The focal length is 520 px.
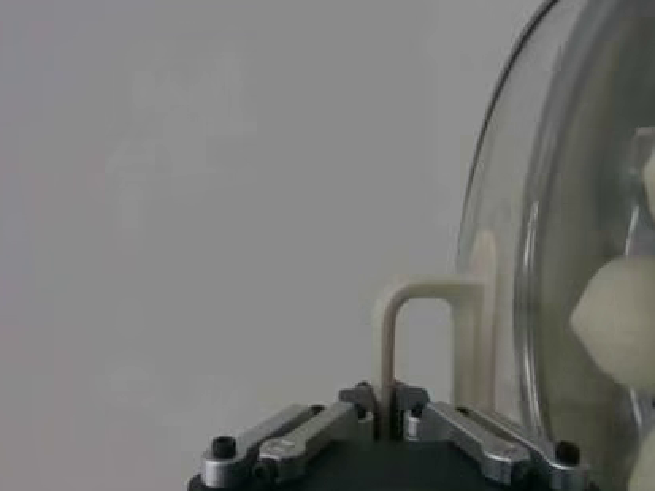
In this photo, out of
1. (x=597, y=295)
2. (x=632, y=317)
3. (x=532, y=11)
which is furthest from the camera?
(x=532, y=11)

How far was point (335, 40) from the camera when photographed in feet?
1.78

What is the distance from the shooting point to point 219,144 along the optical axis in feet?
1.85

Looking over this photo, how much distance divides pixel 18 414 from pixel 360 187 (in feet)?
1.42

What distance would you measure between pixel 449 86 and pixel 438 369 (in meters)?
0.29

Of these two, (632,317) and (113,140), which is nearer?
(632,317)

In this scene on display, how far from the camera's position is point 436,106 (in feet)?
1.75

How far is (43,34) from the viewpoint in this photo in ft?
1.87

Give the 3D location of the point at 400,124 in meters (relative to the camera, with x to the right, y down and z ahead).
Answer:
(0.075, -0.124, 0.537)

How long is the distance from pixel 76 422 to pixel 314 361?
10.30 inches

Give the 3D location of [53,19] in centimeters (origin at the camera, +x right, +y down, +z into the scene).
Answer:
(-28.7, -23.6, 57.0)

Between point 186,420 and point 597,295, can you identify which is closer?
point 597,295

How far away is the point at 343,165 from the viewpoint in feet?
1.80

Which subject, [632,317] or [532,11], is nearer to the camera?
[632,317]

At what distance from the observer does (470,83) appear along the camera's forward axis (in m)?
0.53

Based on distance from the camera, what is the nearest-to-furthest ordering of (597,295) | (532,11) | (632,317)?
(632,317) < (597,295) < (532,11)

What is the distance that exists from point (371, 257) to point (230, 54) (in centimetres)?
25.7

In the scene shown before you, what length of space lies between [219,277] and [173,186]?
10.9 centimetres

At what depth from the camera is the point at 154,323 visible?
1.841 feet

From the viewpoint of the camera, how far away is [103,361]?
0.56m

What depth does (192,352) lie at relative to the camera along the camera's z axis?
0.56 m

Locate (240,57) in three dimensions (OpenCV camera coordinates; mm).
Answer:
(-90, -195, 555)

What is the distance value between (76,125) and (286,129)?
219 millimetres
